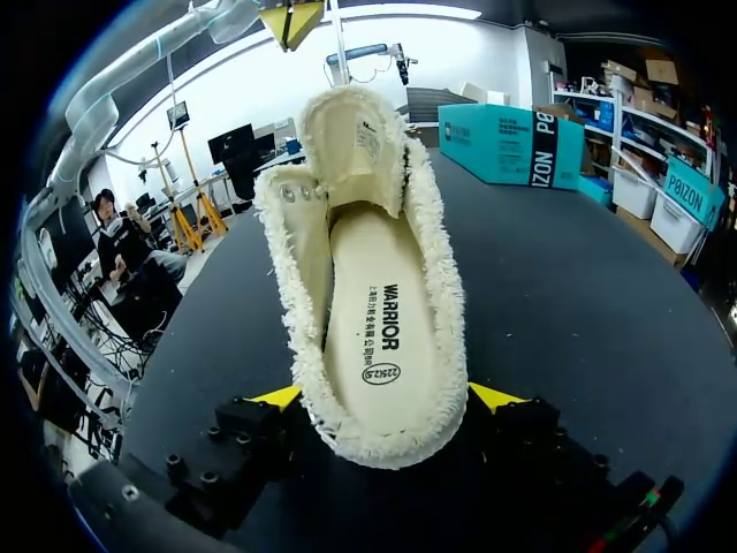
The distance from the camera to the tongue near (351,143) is 127 mm.
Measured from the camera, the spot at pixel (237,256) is 265 mm away.
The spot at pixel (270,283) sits 209 mm from the camera.
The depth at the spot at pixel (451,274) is 90 mm.
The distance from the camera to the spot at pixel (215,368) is 141 mm.
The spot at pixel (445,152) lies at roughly 561 mm from the camera.
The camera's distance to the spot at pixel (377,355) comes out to 102 mm.
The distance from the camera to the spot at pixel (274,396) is 83 mm.
